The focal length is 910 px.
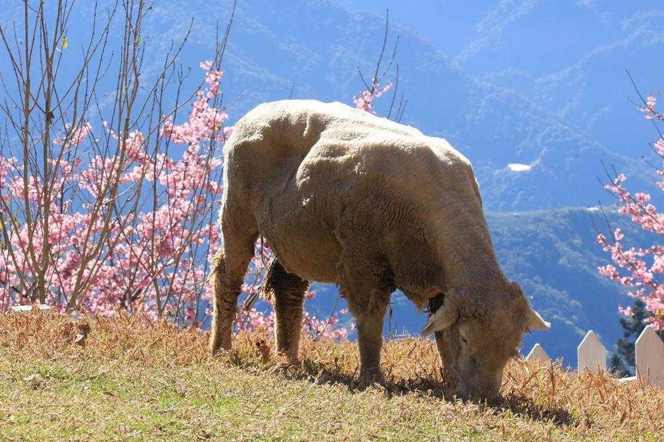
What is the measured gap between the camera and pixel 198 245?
37.9 ft

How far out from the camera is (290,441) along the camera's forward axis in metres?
4.09

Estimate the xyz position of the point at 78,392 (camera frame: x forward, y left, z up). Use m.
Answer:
(4.92, 1.37, -0.93)

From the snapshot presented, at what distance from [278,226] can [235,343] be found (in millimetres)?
1389

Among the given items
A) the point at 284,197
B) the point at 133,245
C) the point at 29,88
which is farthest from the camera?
the point at 133,245

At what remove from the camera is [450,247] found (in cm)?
554

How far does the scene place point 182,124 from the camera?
13.6 metres

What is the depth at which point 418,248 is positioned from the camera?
575cm

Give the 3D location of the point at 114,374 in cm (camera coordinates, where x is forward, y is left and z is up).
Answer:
(533, 127, -90)

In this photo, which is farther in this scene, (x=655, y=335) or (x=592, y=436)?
(x=655, y=335)

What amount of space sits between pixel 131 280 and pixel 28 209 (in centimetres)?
184

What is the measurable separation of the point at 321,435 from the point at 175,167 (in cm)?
956

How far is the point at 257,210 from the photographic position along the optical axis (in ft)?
22.2

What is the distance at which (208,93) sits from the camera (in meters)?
12.8

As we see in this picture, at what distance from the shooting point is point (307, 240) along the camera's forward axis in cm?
629

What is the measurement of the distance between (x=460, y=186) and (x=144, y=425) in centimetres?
260

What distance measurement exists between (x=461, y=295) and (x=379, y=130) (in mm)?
1427

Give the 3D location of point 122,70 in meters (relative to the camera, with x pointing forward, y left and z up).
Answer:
(8.75, 2.02, 1.45)

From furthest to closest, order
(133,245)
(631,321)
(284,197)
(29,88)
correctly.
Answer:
(631,321) → (133,245) → (29,88) → (284,197)

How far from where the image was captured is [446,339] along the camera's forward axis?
18.6ft

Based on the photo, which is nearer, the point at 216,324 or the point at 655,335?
the point at 216,324

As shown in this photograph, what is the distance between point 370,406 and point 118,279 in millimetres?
9193
